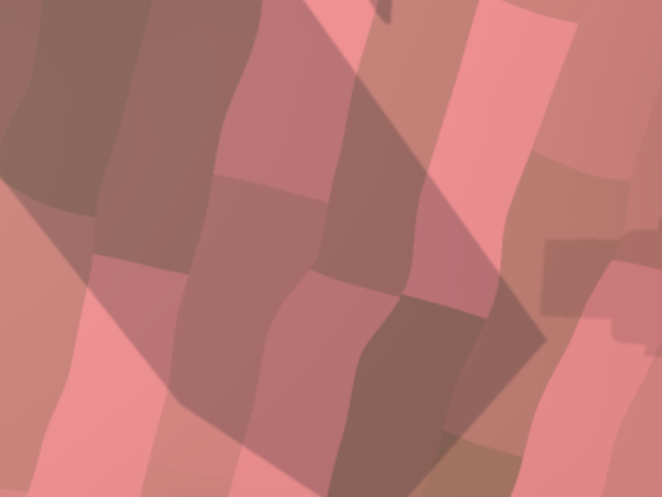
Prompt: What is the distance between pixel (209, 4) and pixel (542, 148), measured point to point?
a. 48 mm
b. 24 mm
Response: a

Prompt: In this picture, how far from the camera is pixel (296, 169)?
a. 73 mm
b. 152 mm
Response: b

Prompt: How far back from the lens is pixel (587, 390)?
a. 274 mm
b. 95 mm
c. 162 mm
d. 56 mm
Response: c

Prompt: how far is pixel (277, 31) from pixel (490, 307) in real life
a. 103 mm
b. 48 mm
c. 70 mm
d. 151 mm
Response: b

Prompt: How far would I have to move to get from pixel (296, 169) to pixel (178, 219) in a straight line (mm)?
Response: 18 mm

